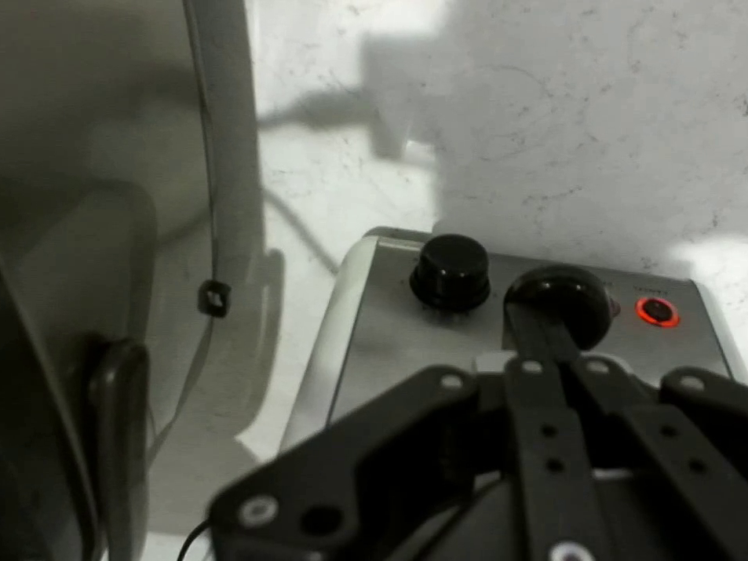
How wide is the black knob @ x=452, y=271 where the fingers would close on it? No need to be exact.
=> 28 millimetres.
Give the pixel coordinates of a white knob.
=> This image doesn't seem to have a white knob in it.
